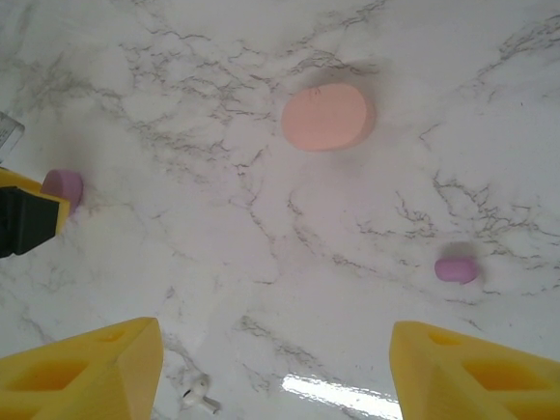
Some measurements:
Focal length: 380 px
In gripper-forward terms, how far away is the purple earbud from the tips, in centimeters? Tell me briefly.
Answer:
Approximately 10.0 cm.
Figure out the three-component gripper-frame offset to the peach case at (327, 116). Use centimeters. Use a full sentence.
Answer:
The move is 3.1 cm to the right, 1.0 cm up and 16.4 cm forward.
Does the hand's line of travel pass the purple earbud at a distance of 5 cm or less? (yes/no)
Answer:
No.
